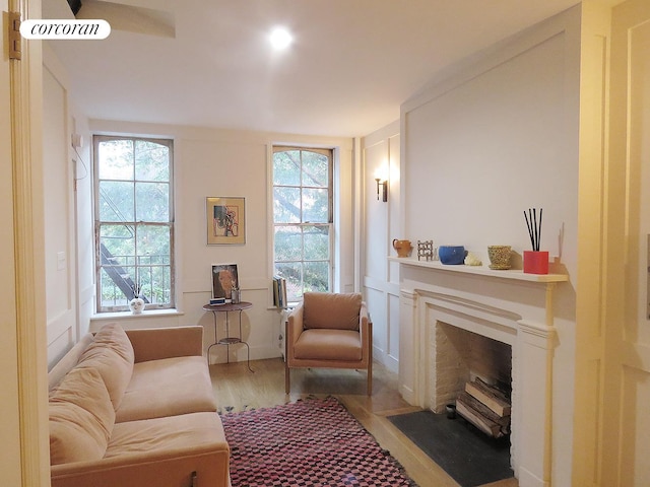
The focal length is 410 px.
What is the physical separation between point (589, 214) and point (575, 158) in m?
0.29

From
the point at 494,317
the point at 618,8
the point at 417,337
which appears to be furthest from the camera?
the point at 417,337

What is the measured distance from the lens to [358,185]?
4766mm

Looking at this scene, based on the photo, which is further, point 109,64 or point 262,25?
point 109,64

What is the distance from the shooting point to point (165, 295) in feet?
14.6

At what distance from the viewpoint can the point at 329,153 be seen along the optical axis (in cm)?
496

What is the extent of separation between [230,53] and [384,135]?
6.89 feet

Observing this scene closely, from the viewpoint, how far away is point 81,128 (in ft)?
12.1

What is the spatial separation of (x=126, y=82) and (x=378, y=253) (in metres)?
2.81

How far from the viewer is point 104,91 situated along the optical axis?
3.22m

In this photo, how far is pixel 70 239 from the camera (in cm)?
300

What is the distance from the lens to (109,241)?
13.9ft

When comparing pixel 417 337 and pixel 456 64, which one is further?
pixel 417 337

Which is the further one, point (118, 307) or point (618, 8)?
point (118, 307)

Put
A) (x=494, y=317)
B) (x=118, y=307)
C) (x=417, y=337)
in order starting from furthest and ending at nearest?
(x=118, y=307) → (x=417, y=337) → (x=494, y=317)

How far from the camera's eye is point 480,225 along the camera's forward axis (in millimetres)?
2678

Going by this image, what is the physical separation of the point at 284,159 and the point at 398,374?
267 cm

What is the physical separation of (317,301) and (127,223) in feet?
7.04

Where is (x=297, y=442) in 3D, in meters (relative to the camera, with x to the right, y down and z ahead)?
(-0.19, 1.35, 2.78)

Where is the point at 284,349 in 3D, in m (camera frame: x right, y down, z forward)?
(-0.39, 1.02, 3.94)

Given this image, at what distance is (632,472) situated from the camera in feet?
6.53

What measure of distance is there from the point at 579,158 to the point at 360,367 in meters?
2.29

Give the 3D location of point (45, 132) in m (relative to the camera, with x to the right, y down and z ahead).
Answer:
(-1.62, -0.65, 2.38)
